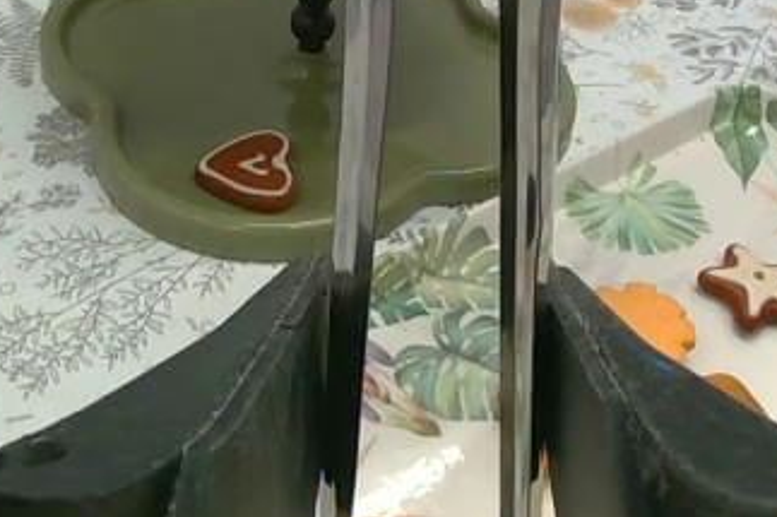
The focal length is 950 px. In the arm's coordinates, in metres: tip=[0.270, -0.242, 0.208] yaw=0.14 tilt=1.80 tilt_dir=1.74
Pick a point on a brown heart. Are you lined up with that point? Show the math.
Brown heart: at (248, 171)
Spot straight below the gripper: below the picture
Gap right in the picture ≈ -0.066 m
Gap up in the picture ≈ 0.232 m
Picture right, in the arm's axes = (cos(yaw), sin(yaw)) = (cos(0.14), sin(0.14)) = (0.990, 0.140)
Picture up, in the arm's axes = (-sin(yaw), cos(yaw)) = (-0.140, 0.990)
Move = gap right × picture right + gap up × picture up = -0.066 × (0.990, 0.140) + 0.232 × (-0.140, 0.990) = (-0.098, 0.220) m
Goal = tip + move = (0.270, -0.242) + (-0.098, 0.220) = (0.172, -0.022) m
Length of the move = √((-0.098)² + 0.220²) = 0.241 m
Lined up (within 0.02 m)? 0.241 ≥ 0.02, so no
